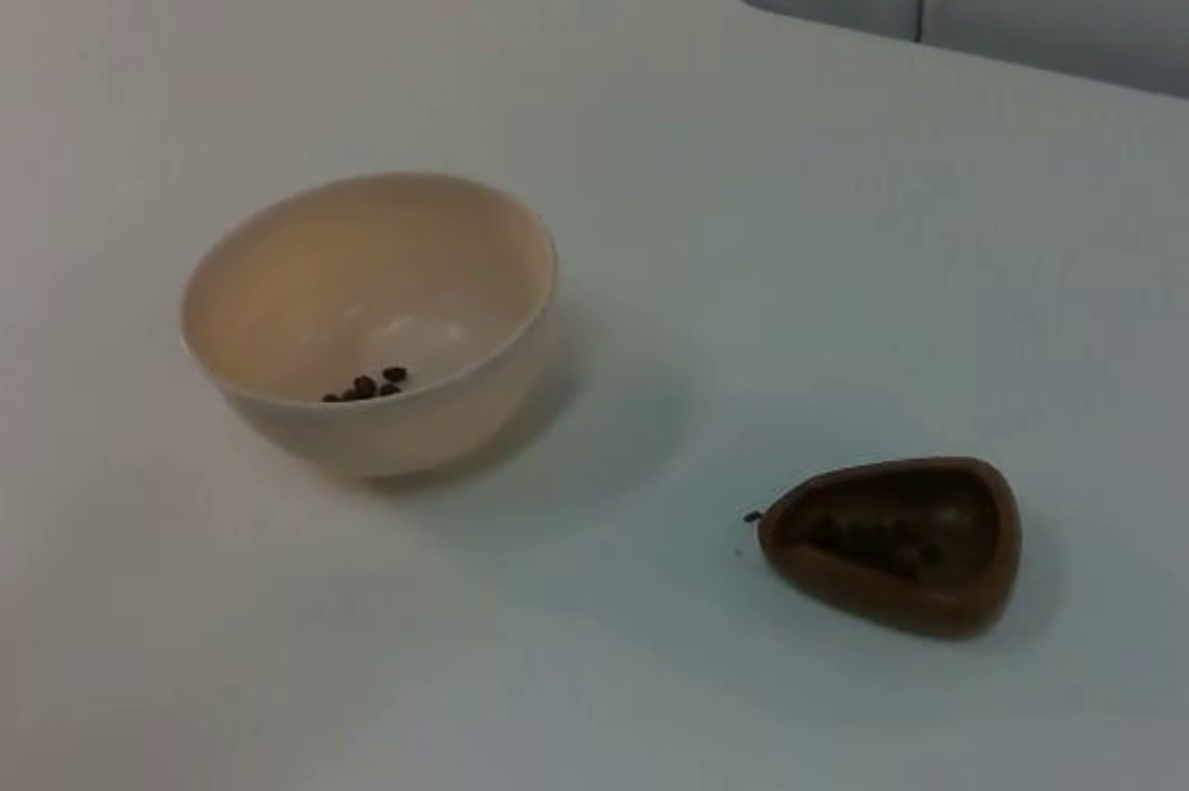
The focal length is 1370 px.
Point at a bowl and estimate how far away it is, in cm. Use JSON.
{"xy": [423, 274], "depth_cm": 59.8}
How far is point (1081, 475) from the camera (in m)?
0.540
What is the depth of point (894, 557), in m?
0.511
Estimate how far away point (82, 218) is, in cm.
69.0
